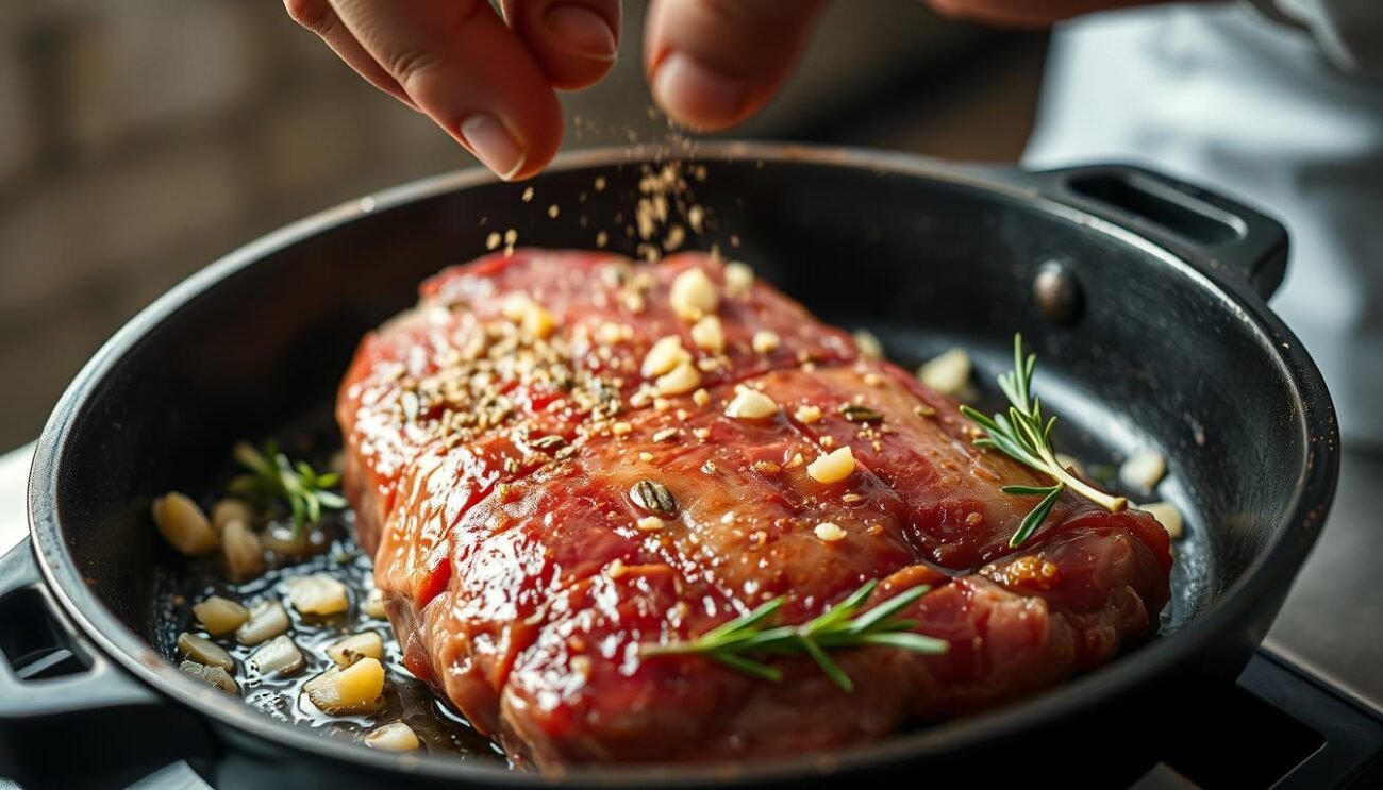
the rosemary sprig at <810, 637> length (cm):
5.7
camera-nearest of the pan handle at <1173, 220> and the rosemary sprig at <810, 637>:
rosemary sprig
the rosemary sprig at <810, 637>_width (cm):
1.9
the raw steak distance from viewpoint (cm):
40.6
